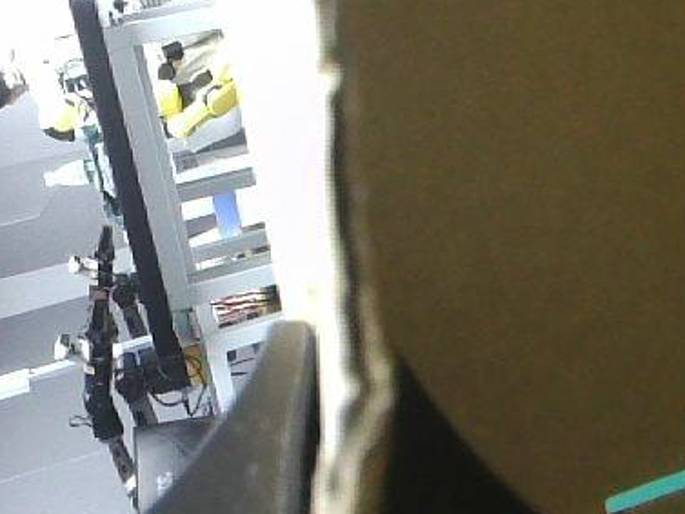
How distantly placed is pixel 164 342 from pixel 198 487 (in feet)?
6.678

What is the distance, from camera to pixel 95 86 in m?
1.766

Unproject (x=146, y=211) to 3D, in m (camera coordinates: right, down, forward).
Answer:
(-0.426, -0.099, 1.943)

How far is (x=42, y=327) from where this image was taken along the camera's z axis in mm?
5692

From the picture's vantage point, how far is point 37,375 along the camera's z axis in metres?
2.471

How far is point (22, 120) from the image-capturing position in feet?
18.070

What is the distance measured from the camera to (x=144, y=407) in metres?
2.186

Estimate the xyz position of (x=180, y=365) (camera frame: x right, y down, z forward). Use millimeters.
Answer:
(-375, 250, 2121)

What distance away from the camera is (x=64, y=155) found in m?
5.629

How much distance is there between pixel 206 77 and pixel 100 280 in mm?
1353

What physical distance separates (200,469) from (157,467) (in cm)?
176.0

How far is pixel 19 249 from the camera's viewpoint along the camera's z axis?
19.009 feet

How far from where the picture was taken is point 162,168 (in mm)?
1948

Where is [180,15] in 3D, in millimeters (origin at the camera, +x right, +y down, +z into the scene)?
(-364, -542, 1966)

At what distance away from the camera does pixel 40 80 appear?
129.25 inches
